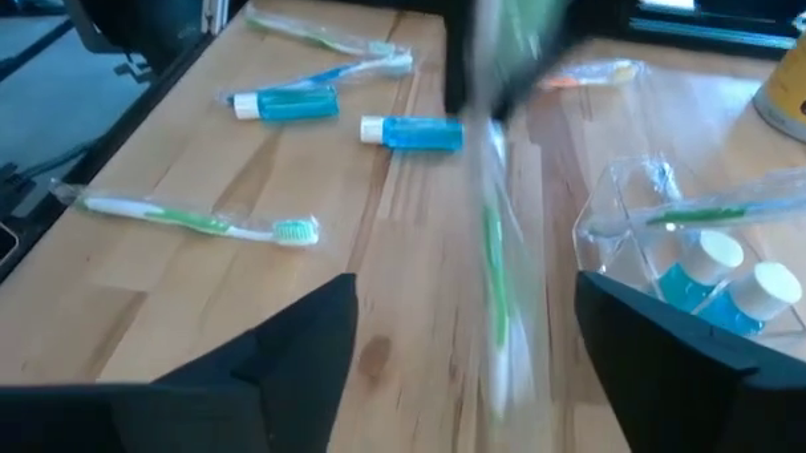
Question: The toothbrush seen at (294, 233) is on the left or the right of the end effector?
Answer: left

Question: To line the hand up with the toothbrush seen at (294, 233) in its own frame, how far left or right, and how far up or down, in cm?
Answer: 11.0 to the left and 6.4 down

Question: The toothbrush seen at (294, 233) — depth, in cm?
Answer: 30.3

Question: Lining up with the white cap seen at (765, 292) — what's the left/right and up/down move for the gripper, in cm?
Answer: 14.9 to the right and 5.2 down

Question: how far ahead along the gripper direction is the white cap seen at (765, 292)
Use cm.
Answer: 8.3

